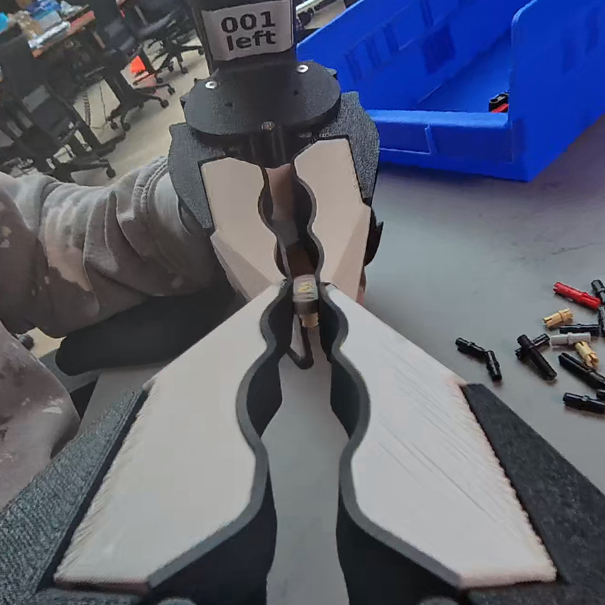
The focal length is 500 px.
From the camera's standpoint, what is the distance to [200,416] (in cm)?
8.7

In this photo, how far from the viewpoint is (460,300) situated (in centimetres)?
27.8

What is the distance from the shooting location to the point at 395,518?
68 millimetres

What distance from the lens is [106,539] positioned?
66 millimetres

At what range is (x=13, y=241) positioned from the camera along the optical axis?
376 millimetres
